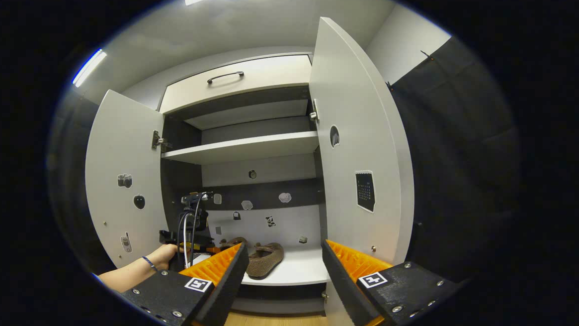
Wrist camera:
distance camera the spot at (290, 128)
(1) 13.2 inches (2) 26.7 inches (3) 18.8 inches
2
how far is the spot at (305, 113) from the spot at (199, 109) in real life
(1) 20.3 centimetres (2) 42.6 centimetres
2
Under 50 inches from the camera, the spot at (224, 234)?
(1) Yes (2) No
1
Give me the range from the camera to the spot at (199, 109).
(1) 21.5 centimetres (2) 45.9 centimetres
2
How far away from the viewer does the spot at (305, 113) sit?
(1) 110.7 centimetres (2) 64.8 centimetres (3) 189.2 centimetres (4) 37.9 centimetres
2
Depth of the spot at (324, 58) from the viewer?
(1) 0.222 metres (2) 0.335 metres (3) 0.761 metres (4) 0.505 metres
1
